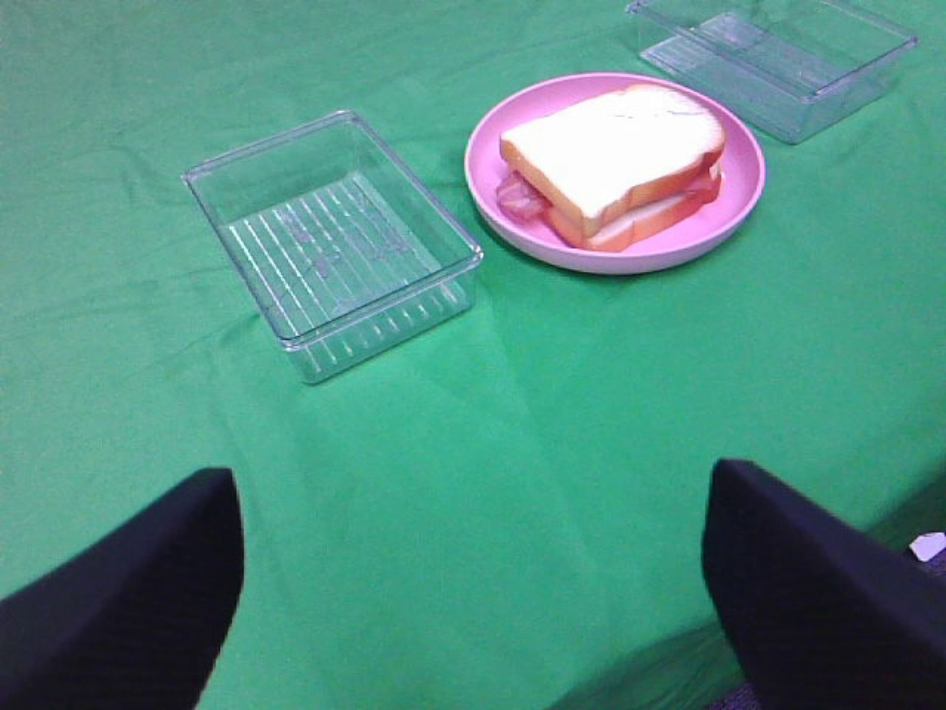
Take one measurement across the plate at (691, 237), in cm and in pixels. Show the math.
Physical size: about 20.7 cm
Edges: (466, 173), (764, 173)
Apparent size = 764 - 466 = 298 px
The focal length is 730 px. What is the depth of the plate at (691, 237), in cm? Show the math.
Distance from the camera = focal length * physical size / apparent size = 730 * 20.7 / 298 = 50.7 cm
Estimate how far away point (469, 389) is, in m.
0.436
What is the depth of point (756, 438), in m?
0.406
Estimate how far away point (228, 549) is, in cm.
11.4
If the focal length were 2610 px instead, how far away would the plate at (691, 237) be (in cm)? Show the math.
Distance from the camera = focal length * physical size / apparent size = 2610 * 20.7 / 298 = 181.3 cm
